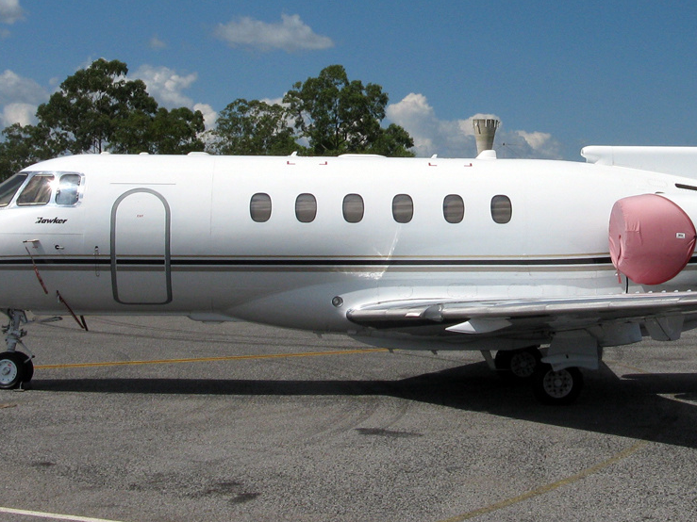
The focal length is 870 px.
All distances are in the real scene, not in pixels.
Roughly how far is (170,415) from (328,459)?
3.00m

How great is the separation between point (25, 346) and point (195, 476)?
10377 mm

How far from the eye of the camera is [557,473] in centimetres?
784

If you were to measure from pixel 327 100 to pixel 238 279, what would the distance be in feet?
148

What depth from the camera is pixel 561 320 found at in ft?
32.9

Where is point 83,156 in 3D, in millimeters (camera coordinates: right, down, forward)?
(-3836, -1559, 13540)

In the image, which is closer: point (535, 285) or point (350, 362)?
point (535, 285)

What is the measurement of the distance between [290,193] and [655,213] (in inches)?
194

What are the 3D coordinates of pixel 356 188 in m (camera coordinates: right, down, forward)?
(0.12, -1.00, 12.04)

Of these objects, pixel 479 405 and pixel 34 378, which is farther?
pixel 34 378

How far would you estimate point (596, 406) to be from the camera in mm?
10922

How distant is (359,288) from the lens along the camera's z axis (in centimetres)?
1191

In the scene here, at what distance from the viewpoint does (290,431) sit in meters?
9.76

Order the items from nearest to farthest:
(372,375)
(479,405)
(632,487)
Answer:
(632,487), (479,405), (372,375)

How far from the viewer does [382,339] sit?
11893 millimetres

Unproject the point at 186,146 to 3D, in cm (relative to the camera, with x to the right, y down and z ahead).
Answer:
(-1083, -788, 6144)

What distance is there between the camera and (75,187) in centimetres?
1252

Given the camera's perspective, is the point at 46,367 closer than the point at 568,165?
No

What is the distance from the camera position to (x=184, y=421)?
1041 centimetres

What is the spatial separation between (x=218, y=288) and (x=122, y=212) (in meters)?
1.65

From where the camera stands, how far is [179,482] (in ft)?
25.8

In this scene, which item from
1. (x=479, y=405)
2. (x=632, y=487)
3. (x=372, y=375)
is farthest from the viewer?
(x=372, y=375)

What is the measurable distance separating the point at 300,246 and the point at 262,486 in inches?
188
